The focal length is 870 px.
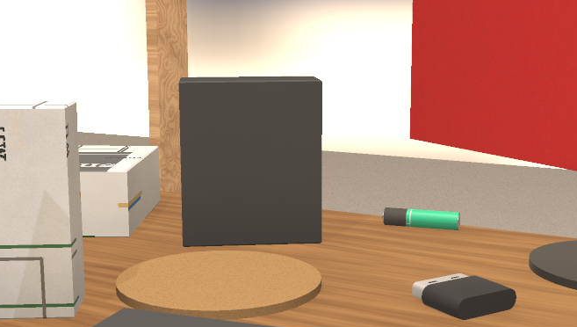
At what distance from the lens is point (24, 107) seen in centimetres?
34.3

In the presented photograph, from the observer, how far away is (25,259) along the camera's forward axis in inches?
13.88

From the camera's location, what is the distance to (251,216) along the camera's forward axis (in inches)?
18.54

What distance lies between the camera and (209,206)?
18.42 inches

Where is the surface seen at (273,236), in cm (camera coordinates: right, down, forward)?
(-0.8, 4.0, 47.4)

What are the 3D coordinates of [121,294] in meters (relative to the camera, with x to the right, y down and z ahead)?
(-0.073, 0.057, 0.379)

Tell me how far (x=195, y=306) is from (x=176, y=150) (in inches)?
82.17

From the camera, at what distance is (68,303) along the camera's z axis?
14.04 inches

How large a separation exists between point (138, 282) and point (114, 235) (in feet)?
0.337

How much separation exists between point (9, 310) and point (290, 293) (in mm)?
118

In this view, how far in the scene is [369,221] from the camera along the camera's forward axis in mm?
529

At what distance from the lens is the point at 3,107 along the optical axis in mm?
343

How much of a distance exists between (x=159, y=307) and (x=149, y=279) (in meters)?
0.039

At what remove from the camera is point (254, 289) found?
1.256 ft

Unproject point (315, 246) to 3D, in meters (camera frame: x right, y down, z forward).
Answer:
(0.015, 0.045, 0.471)

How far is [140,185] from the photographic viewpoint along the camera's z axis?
520 millimetres
